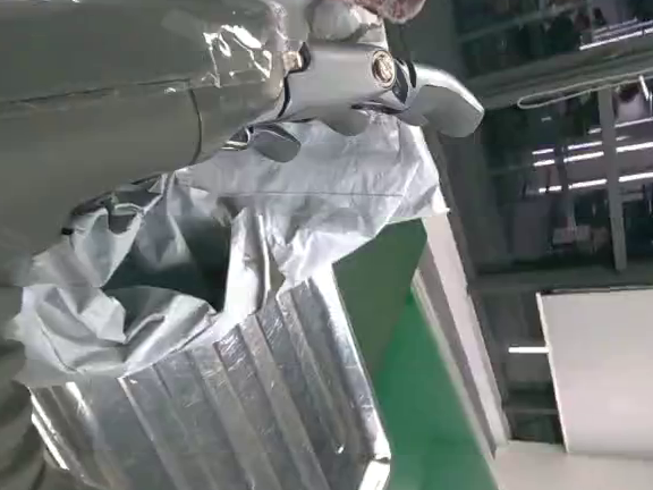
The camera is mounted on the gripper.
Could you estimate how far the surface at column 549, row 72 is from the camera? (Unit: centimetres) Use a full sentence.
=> The surface at column 549, row 72 lies at roughly 229.0 cm from the camera.
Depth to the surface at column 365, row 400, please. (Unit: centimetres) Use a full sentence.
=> In camera coordinates, the surface at column 365, row 400 has a depth of 43.1 cm.
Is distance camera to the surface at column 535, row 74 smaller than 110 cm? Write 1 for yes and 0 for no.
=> 0
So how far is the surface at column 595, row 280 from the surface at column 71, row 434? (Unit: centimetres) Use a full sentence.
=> Going straight from the surface at column 595, row 280 to the surface at column 71, row 434 covers 320.1 cm.
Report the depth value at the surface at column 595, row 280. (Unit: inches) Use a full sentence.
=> Looking through the camera, the surface at column 595, row 280 is about 113.3 in away.
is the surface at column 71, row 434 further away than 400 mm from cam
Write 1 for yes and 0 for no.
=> 0
